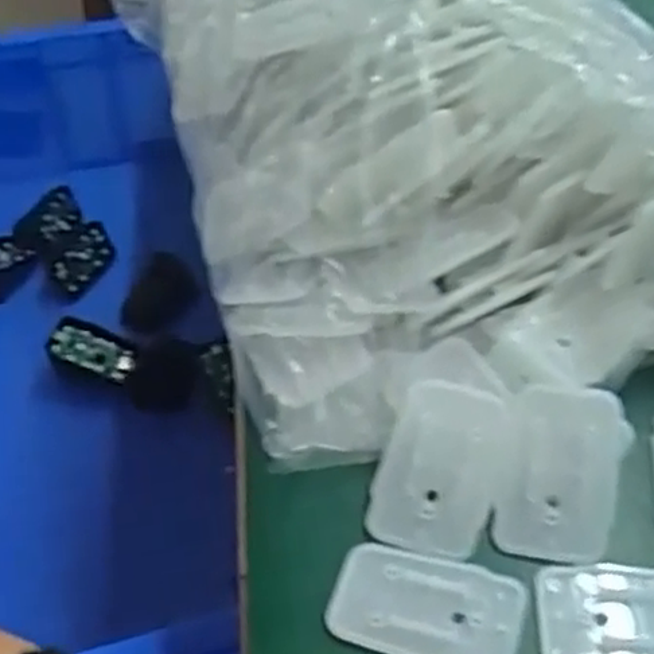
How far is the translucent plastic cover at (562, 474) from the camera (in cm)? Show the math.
Edge pixels: (580, 388), (545, 563)
True size ≈ 7.0 cm
Size in the image = √((580 - 545)² + (563 - 388)²) = 178 px
Focal length ≈ 920 px
Depth = focal length · true size / size in the image = 920 · 7.0 / 178 = 36.2 cm
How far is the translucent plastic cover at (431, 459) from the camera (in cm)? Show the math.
Edge pixels: (465, 386), (415, 553)
True size ≈ 6.9 cm
Size in the image = √((465 - 415)² + (553 - 386)²) = 174 px
Depth = focal length · true size / size in the image = 920 · 6.9 / 174 = 36.5 cm
